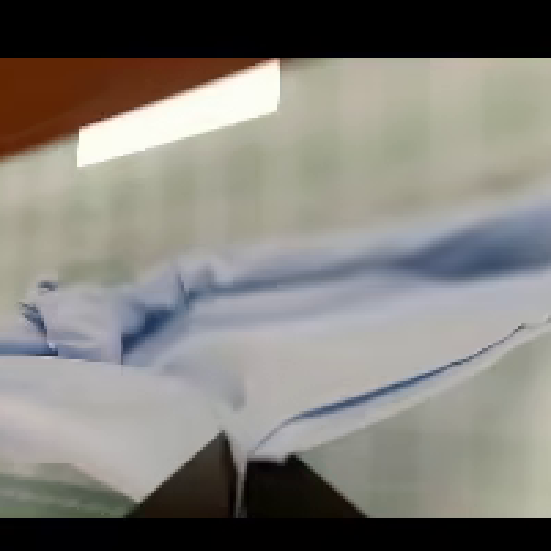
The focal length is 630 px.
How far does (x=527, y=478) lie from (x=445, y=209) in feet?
0.656

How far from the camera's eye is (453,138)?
489 millimetres

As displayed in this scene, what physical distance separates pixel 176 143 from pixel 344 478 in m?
0.354

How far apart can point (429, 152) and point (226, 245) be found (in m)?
0.188

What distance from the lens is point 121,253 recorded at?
62.7 cm

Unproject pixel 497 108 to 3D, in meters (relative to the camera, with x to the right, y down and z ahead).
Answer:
(0.159, -0.120, 0.476)

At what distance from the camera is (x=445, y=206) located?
485 millimetres

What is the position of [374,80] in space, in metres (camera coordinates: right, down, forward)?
(0.079, -0.156, 0.526)

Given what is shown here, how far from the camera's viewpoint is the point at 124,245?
62.8cm

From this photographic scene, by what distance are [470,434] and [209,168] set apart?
12.97 inches

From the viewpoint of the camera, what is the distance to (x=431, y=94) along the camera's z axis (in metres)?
0.499

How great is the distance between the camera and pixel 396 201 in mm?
505

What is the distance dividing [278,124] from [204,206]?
0.100 m

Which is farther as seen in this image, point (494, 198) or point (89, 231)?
point (89, 231)

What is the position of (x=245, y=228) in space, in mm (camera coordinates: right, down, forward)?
(-27, -42, 565)

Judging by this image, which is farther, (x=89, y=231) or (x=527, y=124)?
(x=89, y=231)

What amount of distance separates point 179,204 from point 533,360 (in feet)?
1.121

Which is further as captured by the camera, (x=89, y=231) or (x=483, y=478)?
(x=89, y=231)

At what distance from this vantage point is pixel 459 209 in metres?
0.478

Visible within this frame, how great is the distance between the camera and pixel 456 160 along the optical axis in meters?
0.487

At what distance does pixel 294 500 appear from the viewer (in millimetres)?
136
